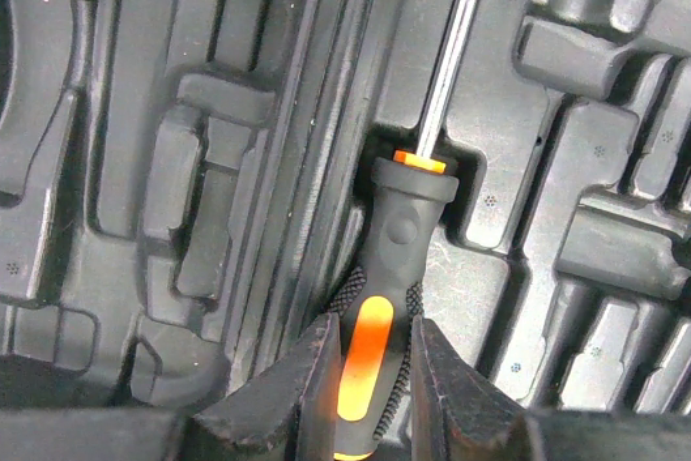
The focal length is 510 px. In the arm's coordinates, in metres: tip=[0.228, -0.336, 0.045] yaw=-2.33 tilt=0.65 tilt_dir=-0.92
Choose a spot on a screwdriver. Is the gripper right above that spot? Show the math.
Screwdriver: at (379, 302)
Going straight down, the gripper lands at: (370, 327)
Offset right in the image ~ 0.002 m
Offset up in the image ~ 0.010 m
Image right, in the arm's axes = (cos(yaw), sin(yaw)) = (cos(-2.33), sin(-2.33)) = (-0.688, -0.725)
Image up, in the arm's axes = (-sin(yaw), cos(yaw)) = (0.725, -0.688)
Move = offset right * image right + offset up * image up = 0.002 * (-0.688, -0.725) + 0.010 * (0.725, -0.688) = (0.006, -0.008) m
Target = tip + move = (0.228, -0.336) + (0.006, -0.008) = (0.234, -0.344) m
Distance to move = sqrt(0.006**2 + (-0.008)**2) = 0.010 m
Lined up (within 0.02 m)? 0.010 < 0.02, so yes
